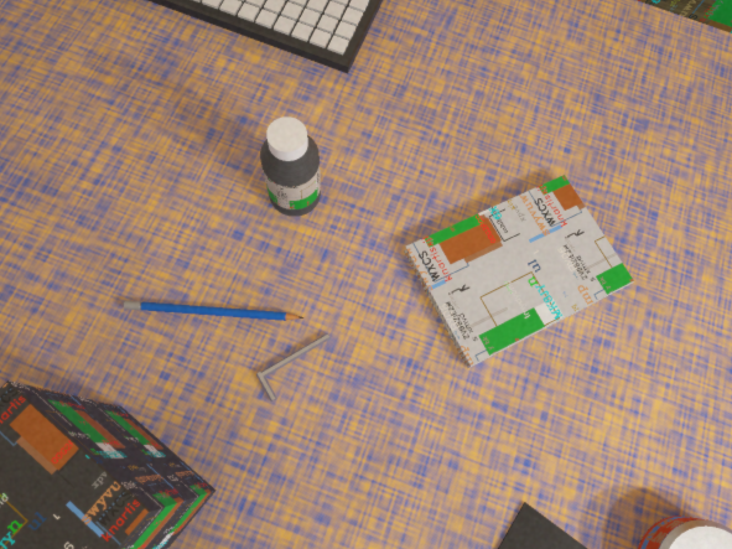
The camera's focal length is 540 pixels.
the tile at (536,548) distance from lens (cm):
41
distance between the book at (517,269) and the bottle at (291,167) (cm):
21
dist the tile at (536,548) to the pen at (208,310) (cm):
32
